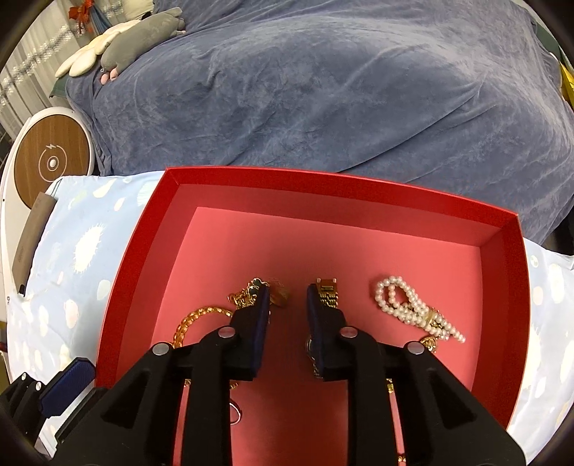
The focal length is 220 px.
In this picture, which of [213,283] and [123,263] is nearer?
[123,263]

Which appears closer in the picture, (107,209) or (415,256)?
(415,256)

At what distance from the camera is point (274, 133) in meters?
0.558

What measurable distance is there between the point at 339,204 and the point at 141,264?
0.429 feet

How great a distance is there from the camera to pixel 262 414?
0.333ft

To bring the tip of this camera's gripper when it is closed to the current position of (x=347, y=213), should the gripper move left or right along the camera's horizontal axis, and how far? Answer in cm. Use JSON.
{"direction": "right", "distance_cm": 3.6}

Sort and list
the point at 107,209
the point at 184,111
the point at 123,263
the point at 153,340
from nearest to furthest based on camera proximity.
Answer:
1. the point at 123,263
2. the point at 153,340
3. the point at 107,209
4. the point at 184,111

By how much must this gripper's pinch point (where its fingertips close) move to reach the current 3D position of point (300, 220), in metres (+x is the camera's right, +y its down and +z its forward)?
(0.008, -0.045, 0.023)

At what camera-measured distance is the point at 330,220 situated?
0.145 m

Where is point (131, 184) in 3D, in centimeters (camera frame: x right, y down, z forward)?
(-17.5, -5.4, 19.9)

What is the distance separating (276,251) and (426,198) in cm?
9.8

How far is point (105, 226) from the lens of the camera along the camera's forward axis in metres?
0.180

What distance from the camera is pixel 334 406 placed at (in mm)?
99

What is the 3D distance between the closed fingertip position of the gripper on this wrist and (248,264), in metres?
0.035

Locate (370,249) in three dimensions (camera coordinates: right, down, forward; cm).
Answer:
(5.4, 1.1, 13.6)

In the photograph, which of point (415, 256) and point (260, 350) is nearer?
point (260, 350)

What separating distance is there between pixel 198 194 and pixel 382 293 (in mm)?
144

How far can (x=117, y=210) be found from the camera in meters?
0.187

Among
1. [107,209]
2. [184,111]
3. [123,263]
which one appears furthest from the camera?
[184,111]

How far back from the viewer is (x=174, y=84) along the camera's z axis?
0.485 metres

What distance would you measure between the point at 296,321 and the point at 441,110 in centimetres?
54.3

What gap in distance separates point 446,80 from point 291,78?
371 millimetres

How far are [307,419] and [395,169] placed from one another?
0.570 m

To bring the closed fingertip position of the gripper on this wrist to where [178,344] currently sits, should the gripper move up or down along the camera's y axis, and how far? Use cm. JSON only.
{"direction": "down", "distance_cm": 3.9}

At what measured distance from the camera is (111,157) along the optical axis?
784 millimetres

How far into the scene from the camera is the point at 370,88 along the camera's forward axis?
1.290 ft

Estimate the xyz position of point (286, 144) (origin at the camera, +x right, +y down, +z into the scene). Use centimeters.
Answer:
(-0.3, -23.9, 56.9)
